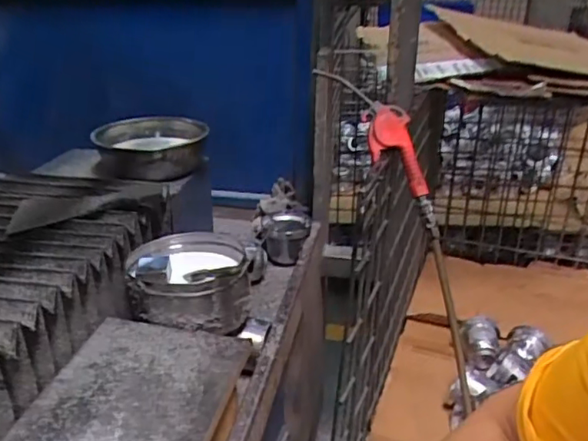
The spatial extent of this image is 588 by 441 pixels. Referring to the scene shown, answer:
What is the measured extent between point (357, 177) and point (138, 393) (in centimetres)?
137.7

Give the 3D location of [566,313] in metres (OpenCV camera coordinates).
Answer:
(0.638, 0.219, 1.358)

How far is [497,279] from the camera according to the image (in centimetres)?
145.9

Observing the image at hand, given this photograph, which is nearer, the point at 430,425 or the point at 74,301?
the point at 74,301

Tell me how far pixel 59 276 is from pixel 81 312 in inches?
2.18

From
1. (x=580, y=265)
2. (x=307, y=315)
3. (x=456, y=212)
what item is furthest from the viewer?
(x=456, y=212)

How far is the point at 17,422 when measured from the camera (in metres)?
0.536

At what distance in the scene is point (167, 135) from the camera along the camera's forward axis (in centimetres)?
100.3

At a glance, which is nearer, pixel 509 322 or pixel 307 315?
pixel 307 315

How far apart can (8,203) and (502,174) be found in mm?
1295

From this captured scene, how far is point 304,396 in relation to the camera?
3.504 ft

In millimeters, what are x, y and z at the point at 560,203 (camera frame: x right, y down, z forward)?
(727, -45, 1582)

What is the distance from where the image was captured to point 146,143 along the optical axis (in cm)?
100.3

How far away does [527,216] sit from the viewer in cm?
160.3

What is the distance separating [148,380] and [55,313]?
0.398ft

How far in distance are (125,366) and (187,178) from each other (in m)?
0.370

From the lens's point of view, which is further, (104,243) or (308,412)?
(308,412)

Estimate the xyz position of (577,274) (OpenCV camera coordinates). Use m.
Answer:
(0.713, 0.136, 1.461)

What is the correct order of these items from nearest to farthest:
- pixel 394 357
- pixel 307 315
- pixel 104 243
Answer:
pixel 104 243 < pixel 307 315 < pixel 394 357

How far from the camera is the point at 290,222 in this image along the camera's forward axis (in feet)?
3.441

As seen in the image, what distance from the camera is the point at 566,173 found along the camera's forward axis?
153.5 centimetres

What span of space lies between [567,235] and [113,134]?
127.1 centimetres

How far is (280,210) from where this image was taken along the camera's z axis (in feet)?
3.742
